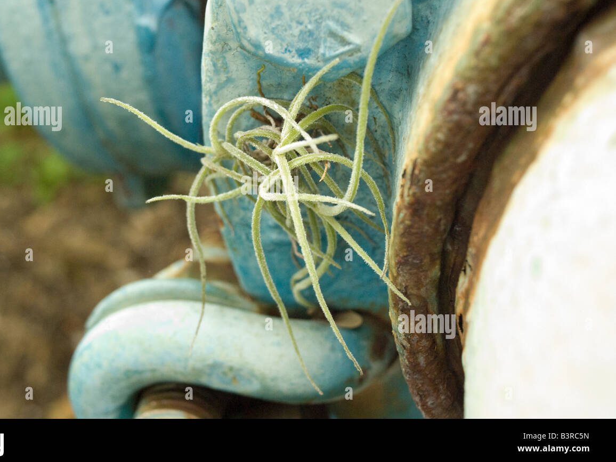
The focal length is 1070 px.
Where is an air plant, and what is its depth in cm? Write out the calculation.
Position in the image: (276, 167)
Edges: (259, 72), (320, 394)
Size in the image = √((320 − 259)² + (394 − 72)²) = 328 px
Actual size ≈ 7.2 cm
Depth = focal length × actual size / size in the image = 1070 × 7.2 / 328 = 23.5 cm
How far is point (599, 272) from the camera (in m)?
0.184
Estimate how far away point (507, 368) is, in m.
0.198
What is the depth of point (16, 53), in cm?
31.2
